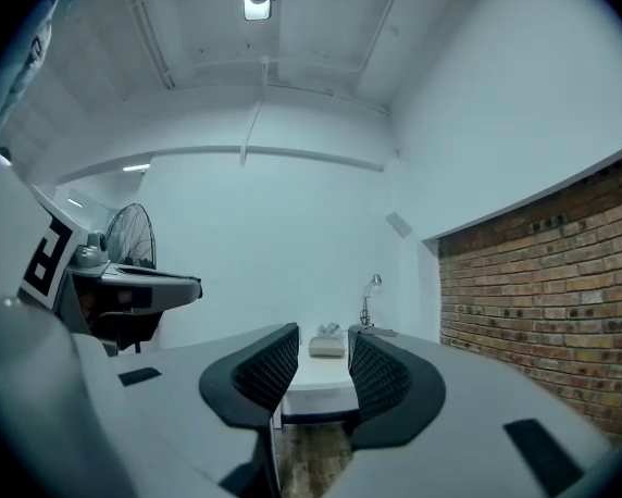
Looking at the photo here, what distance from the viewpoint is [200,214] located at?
1.082m

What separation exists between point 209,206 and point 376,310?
1.438 metres

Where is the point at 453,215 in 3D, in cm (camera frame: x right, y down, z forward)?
(84.8, -19.5, 76.4)

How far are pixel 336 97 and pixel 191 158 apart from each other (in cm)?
158.2

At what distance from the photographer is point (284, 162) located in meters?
1.240

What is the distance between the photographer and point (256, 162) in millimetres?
1213

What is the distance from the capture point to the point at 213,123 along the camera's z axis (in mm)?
1180

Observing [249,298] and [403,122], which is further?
[403,122]

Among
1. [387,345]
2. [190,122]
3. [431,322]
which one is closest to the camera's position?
[387,345]

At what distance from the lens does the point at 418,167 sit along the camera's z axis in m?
1.058

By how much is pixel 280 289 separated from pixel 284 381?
0.996m

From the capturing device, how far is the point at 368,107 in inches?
54.99

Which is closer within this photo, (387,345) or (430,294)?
(387,345)

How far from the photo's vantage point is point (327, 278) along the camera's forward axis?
1097mm

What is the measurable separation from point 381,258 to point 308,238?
0.566m

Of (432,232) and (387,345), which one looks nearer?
(387,345)

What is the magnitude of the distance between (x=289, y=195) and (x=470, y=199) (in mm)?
1170

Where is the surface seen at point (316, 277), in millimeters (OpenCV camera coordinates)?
(39, 194, 1091)

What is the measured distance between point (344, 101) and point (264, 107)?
855 mm

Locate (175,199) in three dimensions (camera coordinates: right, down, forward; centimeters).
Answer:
(-107.5, -38.0, 107.7)

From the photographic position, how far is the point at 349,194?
124.9 cm

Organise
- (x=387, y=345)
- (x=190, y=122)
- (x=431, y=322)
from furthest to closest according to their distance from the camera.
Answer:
(x=190, y=122) > (x=431, y=322) > (x=387, y=345)

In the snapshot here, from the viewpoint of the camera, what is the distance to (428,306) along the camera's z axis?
38.05 inches
